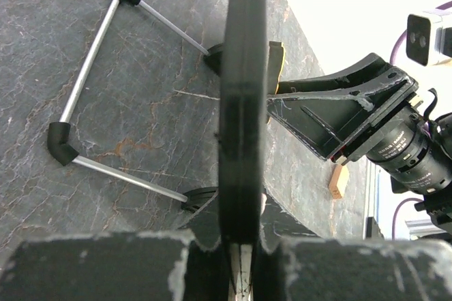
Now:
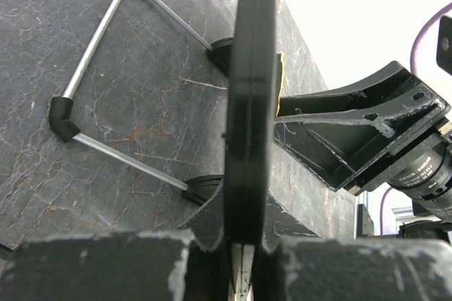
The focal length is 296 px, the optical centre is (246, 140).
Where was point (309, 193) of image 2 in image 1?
[313, 207]
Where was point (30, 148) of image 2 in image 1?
[4, 164]
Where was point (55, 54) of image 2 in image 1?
[37, 69]
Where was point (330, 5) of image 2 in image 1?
[339, 12]
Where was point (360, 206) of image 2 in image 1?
[370, 219]
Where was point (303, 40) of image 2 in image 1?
[311, 48]
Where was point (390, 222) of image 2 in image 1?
[403, 235]
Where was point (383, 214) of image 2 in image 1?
[395, 228]
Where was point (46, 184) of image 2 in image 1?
[20, 201]
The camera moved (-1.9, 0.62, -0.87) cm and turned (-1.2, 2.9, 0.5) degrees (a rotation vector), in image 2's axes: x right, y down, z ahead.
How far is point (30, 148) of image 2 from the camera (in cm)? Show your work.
Match in image 1: (4, 164)
Lens distortion: small
With the camera's turn undone = (4, 164) rotated by (1.2, -2.9, -0.5) degrees = (-21, 161)
Disparity in x = -21 − 30 = -51 px
Pixels from centre = -21 − 246 = -267 px
Depth = (focal length × move right − pixels from centre × move ahead) ÷ disparity = (296 × (-1.9) − (-267) × (-0.87)) ÷ (-51) = (-562.4 − 232.29) ÷ (-51) = -794.69 ÷ (-51) = 15.6 cm
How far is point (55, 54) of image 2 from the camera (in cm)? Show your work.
Match in image 1: (37, 69)
Lens distortion: small
With the camera's turn undone = (37, 69) rotated by (1.2, -2.9, -0.5) degrees = (12, 62)
Disparity in x = 12 − 55 = -43 px
Pixels from centre = 12 − 246 = -234 px
Depth = (focal length × move right − pixels from centre × move ahead) ÷ disparity = (296 × (-1.9) − (-234) × (-0.87)) ÷ (-43) = (-562.4 − 203.58) ÷ (-43) = -765.98 ÷ (-43) = 17.8 cm
